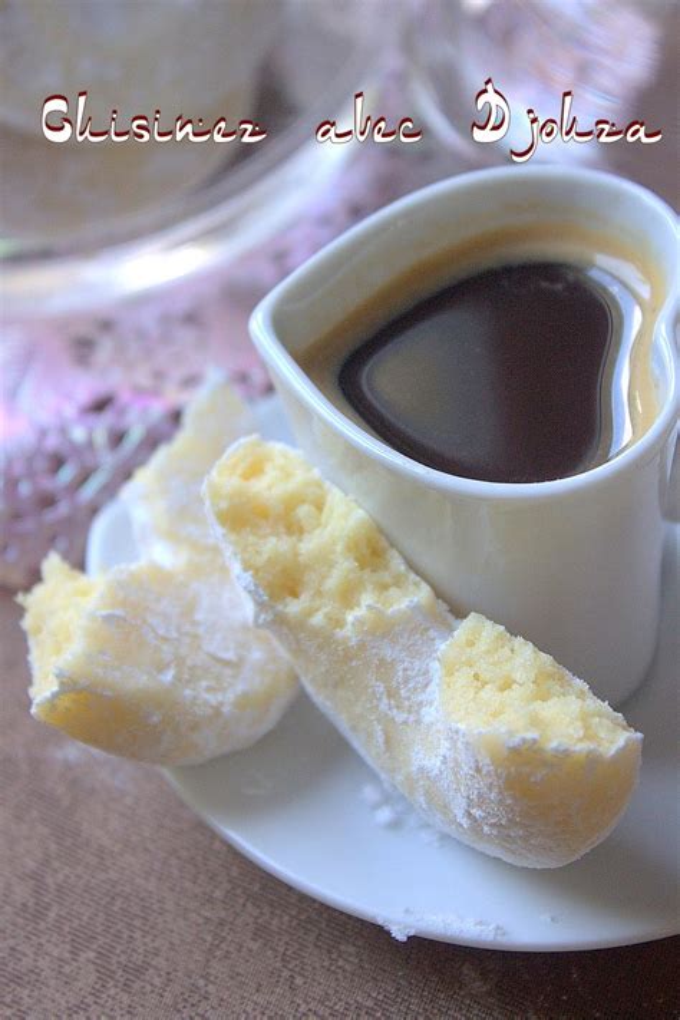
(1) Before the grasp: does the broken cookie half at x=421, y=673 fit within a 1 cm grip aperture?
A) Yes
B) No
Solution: B) No
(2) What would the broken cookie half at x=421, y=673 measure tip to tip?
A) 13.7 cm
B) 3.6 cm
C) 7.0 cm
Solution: C) 7.0 cm
